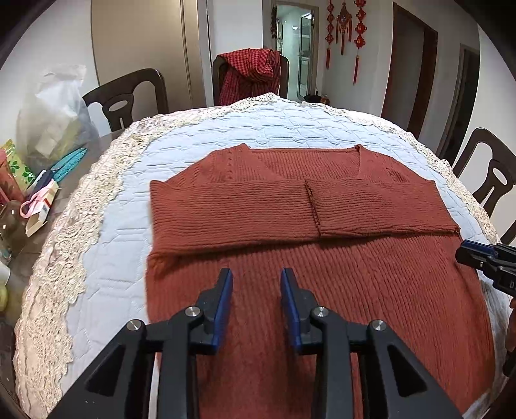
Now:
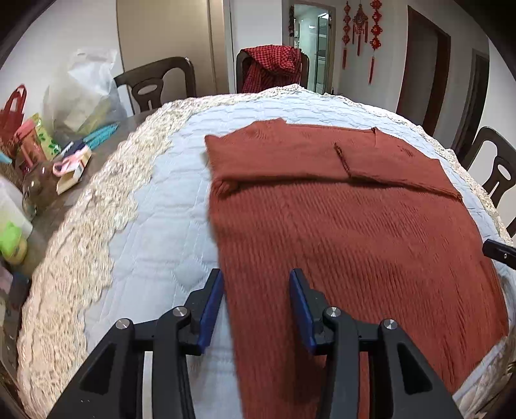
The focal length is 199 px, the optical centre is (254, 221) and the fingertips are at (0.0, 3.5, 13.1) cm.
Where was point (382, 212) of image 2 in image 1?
[357, 286]
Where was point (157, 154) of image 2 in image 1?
[108, 200]
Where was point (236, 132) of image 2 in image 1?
[188, 170]
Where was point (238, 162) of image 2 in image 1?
[179, 224]
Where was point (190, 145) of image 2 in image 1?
[140, 189]
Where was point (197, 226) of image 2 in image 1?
[137, 310]
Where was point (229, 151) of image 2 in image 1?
[172, 203]
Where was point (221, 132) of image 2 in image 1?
[174, 168]
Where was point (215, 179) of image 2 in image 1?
[150, 254]
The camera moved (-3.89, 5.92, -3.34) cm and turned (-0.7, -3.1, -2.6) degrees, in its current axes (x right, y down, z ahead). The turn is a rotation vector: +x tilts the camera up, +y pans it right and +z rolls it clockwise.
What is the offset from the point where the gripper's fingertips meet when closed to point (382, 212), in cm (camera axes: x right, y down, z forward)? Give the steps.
Same point in image 1: (357, 286)
Lens distortion: too large to triangulate
Depth by eye ≈ 16.0 cm
Right of the camera ≈ 12.0 cm
Down from the camera ≈ -0.9 cm
Offset = (right, down, depth) - fingertips = (12.0, -0.9, 16.0) - (0.0, 3.5, 13.1) = (12.0, -4.4, 2.9) cm
If I closed now, would that point be between the fingertips? no
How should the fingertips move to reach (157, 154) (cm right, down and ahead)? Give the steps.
Same point in image 1: (108, 200)
Lens distortion: too large to triangulate
Depth by eye ≈ 25.5 cm
Right of the camera ≈ -14.3 cm
Down from the camera ≈ -9.8 cm
Offset = (right, down, depth) - fingertips = (-14.3, -9.8, 25.5) - (0.0, 3.5, 13.1) = (-14.3, -13.3, 12.4) cm
If I closed now, would that point be between the fingertips? no
